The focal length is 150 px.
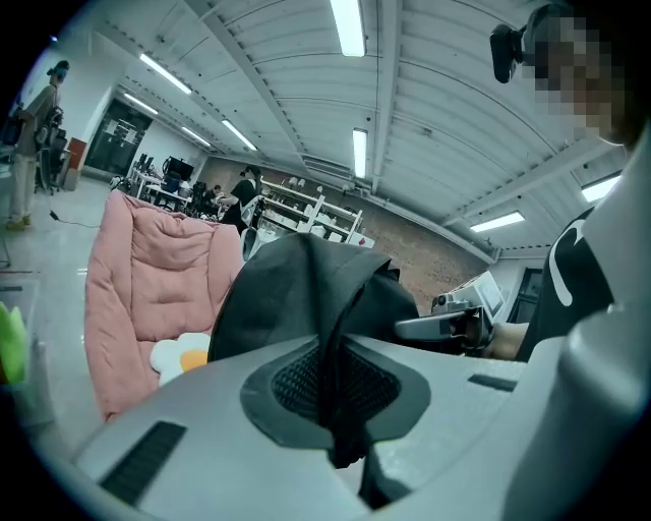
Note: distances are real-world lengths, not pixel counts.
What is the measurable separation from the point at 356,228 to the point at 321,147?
6.824 ft

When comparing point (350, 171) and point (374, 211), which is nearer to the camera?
point (350, 171)

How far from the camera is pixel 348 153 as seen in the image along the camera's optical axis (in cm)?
288.8

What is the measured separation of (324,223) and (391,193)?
6.262 ft

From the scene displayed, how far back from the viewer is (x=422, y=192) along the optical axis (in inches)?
115.84

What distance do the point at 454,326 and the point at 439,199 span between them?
3.792m

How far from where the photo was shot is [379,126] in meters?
1.634

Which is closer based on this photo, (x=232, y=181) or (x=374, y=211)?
(x=374, y=211)

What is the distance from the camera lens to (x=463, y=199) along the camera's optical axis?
2.324m

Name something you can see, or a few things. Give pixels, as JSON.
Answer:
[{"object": "backpack", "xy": [295, 295]}, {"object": "pink seat", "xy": [153, 275]}]

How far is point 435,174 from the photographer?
2.195 metres

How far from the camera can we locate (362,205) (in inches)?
154.16

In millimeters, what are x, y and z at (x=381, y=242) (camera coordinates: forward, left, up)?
(3862, -1430, 453)

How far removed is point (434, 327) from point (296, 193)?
13.494ft

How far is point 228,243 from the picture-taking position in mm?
718

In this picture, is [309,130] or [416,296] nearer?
[309,130]

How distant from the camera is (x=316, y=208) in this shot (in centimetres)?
371.0

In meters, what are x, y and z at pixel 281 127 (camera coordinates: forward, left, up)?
(2.481, 0.930, 2.692)
